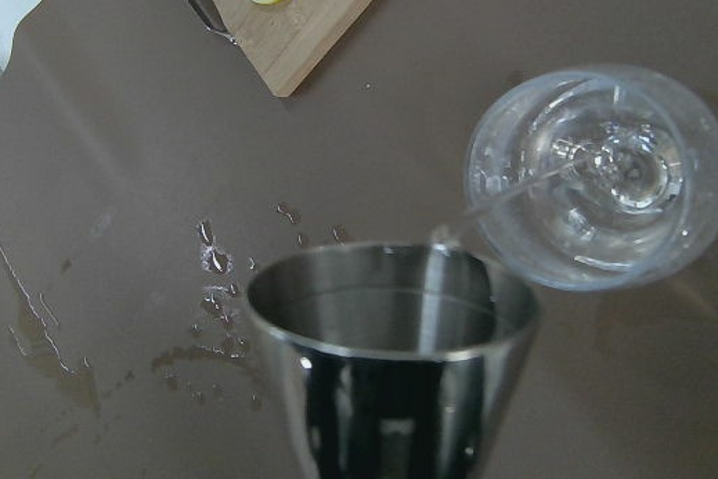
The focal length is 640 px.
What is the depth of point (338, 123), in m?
0.465
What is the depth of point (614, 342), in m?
0.359
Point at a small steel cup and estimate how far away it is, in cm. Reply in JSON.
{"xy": [353, 371], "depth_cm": 17.2}
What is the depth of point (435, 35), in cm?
42.1
